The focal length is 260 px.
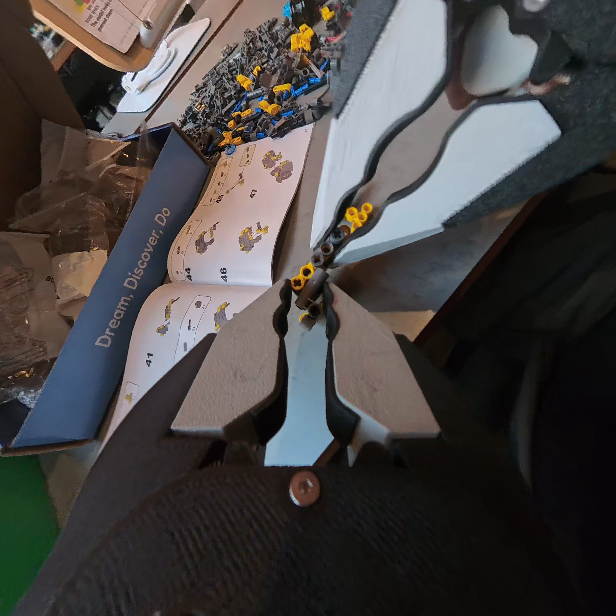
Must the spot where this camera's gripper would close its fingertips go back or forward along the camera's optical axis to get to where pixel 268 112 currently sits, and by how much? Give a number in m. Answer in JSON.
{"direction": "forward", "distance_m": 0.147}

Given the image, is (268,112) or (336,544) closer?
(336,544)

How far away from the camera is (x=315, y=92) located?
28.0 cm

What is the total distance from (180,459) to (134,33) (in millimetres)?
574

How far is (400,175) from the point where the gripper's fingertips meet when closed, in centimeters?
12.2

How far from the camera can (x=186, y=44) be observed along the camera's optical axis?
500mm

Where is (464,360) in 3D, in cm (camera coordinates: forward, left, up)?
(26.8, -16.3, -5.4)

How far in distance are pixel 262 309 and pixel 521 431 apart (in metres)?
0.204

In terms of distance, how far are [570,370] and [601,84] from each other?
165 millimetres

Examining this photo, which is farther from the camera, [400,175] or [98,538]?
[400,175]

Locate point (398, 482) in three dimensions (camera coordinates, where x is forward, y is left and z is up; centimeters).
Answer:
(5.1, -1.8, -3.4)

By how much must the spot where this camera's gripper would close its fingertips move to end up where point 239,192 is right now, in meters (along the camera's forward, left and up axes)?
(0.120, 0.072, 0.107)

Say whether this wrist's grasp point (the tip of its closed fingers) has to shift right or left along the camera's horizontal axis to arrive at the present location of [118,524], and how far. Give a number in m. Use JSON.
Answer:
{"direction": "left", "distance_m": 0.033}

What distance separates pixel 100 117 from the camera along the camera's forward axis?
1.590m

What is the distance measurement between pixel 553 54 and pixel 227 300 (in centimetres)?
20.5

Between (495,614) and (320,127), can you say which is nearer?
(495,614)

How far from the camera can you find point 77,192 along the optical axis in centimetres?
23.9

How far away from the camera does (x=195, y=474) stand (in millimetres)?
52

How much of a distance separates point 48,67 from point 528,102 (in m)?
0.366

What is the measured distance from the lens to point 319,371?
174mm

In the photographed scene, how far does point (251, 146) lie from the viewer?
0.294 meters

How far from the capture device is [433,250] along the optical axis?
16.9 centimetres

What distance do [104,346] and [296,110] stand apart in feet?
0.986

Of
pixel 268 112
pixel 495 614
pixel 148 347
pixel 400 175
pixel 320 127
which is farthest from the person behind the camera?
pixel 268 112

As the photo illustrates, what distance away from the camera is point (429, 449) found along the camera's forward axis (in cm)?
6.0

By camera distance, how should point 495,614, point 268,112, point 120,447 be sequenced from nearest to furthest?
point 495,614, point 120,447, point 268,112

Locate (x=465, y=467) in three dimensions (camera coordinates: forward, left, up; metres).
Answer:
(0.057, -0.034, -0.035)
